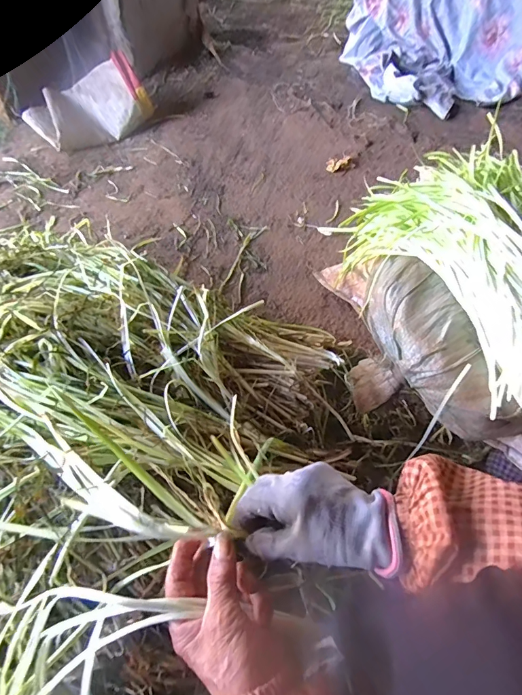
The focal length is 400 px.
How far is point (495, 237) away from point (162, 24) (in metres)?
1.561

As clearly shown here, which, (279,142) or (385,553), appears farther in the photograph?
(279,142)

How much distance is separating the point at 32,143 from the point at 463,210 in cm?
134.3

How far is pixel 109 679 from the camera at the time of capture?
0.423 meters

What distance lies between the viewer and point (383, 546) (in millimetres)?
302

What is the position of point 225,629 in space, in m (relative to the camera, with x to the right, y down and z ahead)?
(-0.025, 0.201, 0.281)

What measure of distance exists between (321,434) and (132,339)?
0.350 m

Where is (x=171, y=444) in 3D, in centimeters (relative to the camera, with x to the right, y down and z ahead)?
(-9.8, 10.7, 43.4)

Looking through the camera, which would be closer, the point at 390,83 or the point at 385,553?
the point at 385,553

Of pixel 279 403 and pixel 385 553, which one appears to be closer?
pixel 385 553

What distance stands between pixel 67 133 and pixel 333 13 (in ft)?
5.280

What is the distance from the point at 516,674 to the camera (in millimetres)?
175

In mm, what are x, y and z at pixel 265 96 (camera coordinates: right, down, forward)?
(16, -917, 1441)

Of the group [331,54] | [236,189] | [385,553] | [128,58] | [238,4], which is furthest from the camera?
[238,4]

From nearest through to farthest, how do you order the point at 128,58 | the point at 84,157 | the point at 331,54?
the point at 84,157 → the point at 128,58 → the point at 331,54

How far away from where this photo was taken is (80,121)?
1.297m

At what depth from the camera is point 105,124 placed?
1.287 meters

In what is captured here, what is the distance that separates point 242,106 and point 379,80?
1.636 ft

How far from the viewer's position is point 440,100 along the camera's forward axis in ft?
4.413

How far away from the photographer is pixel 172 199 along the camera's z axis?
1120 mm

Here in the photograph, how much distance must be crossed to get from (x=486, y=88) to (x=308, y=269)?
1.155m

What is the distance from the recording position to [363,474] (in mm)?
661

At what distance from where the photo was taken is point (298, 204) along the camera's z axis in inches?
43.01
